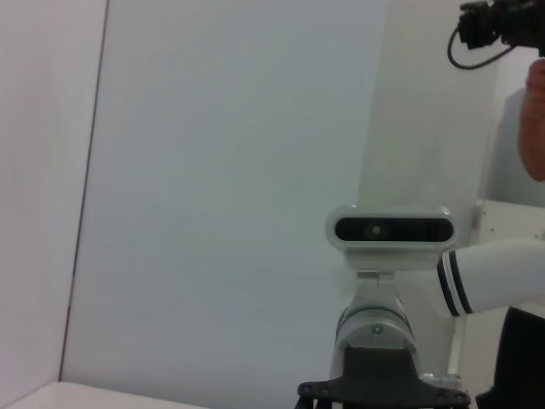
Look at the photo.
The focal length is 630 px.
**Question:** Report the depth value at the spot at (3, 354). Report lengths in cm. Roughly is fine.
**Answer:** 77 centimeters

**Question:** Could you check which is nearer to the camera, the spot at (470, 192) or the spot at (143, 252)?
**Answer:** The spot at (143, 252)

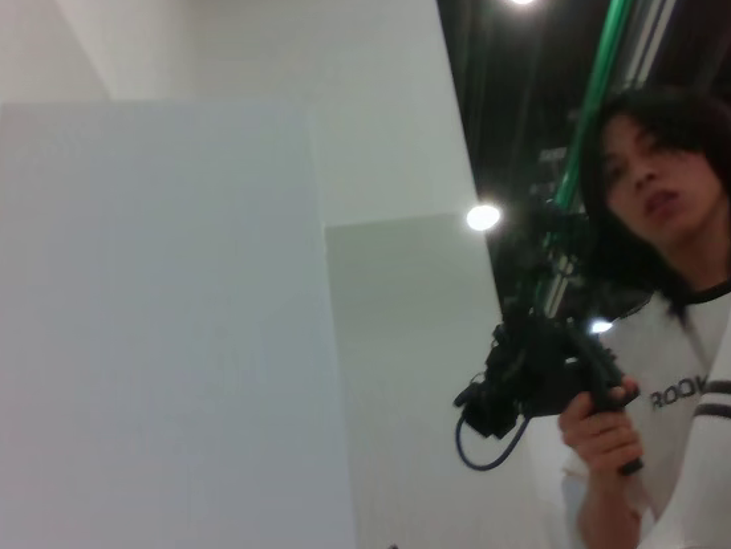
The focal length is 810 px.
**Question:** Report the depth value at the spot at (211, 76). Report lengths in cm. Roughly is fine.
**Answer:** 222 centimeters

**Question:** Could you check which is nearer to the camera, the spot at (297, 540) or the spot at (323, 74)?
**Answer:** The spot at (297, 540)

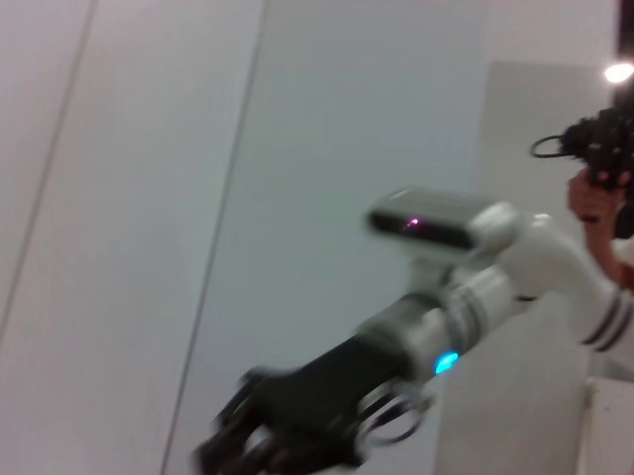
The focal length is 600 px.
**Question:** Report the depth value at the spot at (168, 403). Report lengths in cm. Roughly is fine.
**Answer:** 92 centimeters

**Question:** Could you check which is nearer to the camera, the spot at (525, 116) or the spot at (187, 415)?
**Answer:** The spot at (187, 415)

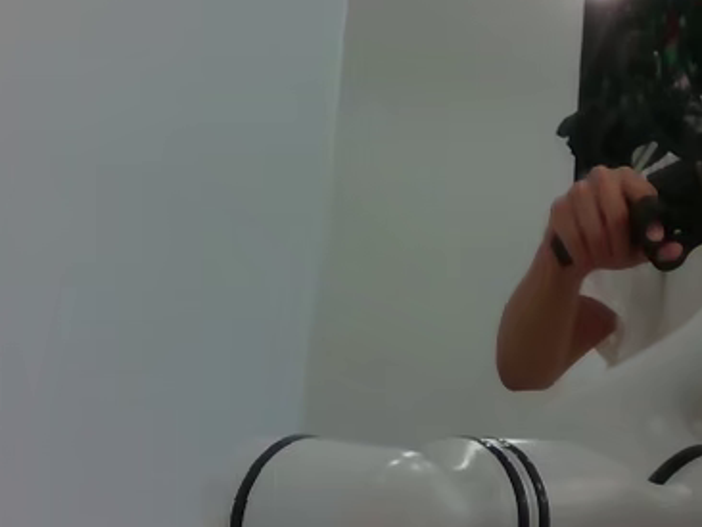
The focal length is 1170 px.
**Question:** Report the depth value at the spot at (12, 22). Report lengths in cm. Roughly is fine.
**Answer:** 96 centimeters

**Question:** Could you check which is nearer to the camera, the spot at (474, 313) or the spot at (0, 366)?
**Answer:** The spot at (0, 366)

